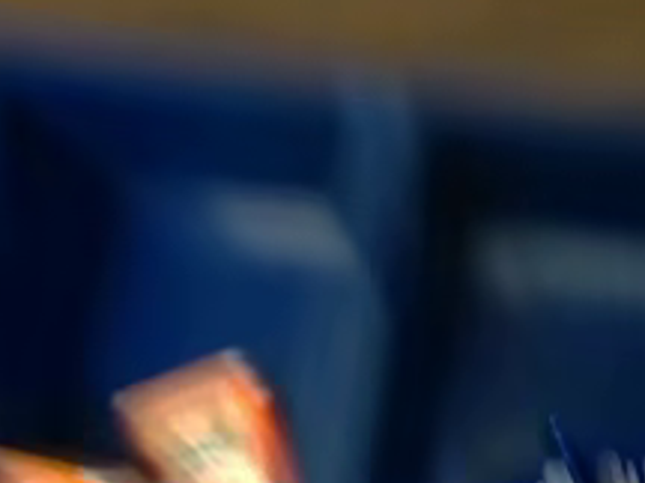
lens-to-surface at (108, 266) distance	12 inches
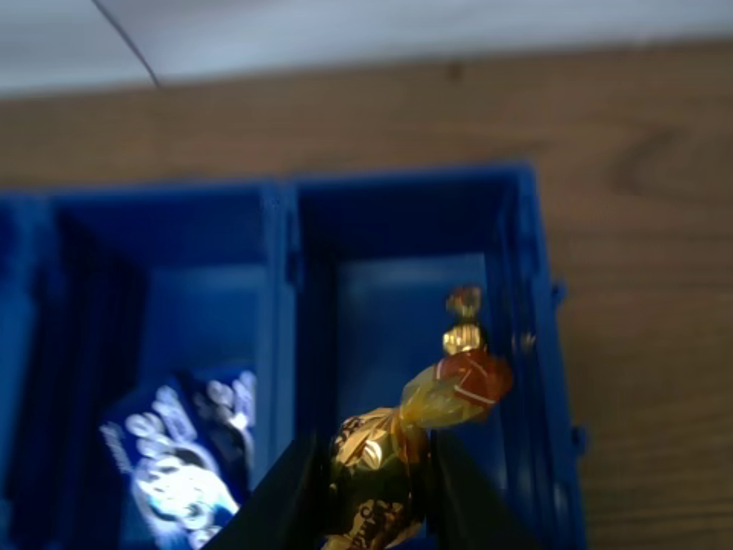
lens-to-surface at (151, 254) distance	10 inches
